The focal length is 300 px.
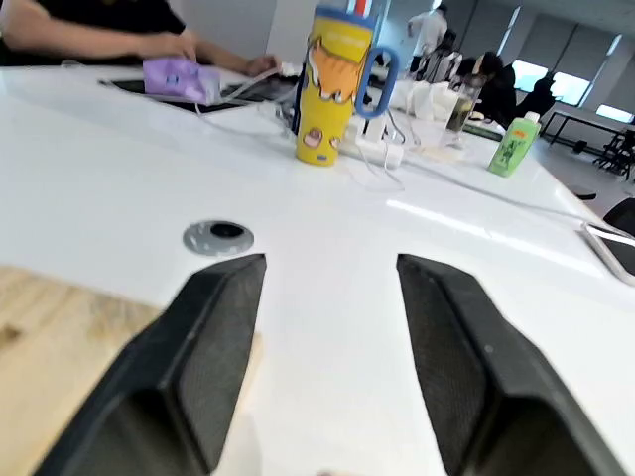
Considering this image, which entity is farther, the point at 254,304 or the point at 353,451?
the point at 353,451

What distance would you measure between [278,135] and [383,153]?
20.2cm

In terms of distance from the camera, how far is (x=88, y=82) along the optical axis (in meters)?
0.580

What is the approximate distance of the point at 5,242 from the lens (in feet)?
0.674

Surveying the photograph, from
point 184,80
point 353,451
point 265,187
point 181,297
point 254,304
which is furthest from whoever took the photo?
point 184,80

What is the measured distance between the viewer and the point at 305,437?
0.146 meters

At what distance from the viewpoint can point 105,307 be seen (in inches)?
6.11

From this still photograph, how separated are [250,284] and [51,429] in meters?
0.097

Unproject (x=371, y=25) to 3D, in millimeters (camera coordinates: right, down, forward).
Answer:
(64, -294, 389)

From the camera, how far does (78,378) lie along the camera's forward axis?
0.411ft

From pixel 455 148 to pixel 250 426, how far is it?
87.8 cm

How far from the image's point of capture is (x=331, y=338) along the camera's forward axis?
200 millimetres

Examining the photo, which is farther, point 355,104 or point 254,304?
point 355,104

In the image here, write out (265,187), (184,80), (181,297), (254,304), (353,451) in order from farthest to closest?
(184,80) → (265,187) → (353,451) → (254,304) → (181,297)

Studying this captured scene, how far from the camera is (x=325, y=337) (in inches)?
7.86

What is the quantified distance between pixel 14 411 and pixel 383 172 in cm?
51.8

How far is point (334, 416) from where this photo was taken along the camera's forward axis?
0.158 meters

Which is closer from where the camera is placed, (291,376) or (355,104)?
(291,376)

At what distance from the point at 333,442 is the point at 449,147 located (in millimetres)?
846

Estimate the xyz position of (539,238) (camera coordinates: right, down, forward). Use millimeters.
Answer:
(314, -21, 437)

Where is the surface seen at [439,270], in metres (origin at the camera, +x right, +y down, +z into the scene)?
(0.030, 0.004, 0.077)

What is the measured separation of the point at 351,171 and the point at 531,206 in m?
0.336

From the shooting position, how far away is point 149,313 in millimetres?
158
